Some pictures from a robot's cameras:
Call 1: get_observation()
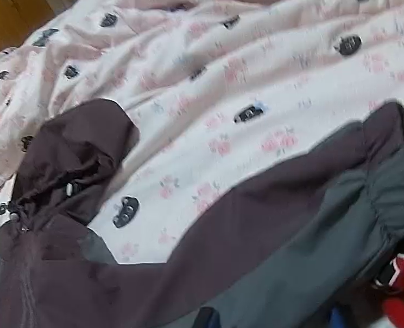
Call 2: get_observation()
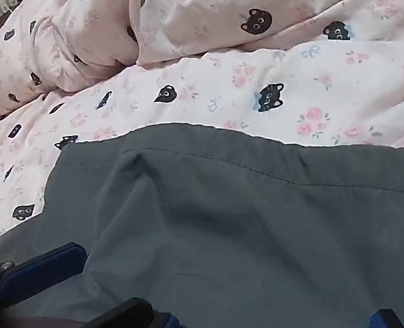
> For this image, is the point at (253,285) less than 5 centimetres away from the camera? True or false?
false
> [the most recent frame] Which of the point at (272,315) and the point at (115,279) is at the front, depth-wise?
the point at (272,315)
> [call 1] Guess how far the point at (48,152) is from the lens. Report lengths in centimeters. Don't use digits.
forty-two centimetres
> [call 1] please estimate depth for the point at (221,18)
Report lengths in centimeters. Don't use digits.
thirty-nine centimetres
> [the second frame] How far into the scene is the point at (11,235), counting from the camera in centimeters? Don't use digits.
twenty-two centimetres
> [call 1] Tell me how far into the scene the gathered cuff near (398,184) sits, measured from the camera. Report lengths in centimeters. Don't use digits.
ten centimetres
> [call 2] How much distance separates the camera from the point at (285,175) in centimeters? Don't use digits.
thirteen centimetres
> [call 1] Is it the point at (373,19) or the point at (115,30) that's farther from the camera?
the point at (115,30)
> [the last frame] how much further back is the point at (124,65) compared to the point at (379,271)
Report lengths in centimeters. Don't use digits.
forty-two centimetres
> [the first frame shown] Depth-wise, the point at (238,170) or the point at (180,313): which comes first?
the point at (180,313)
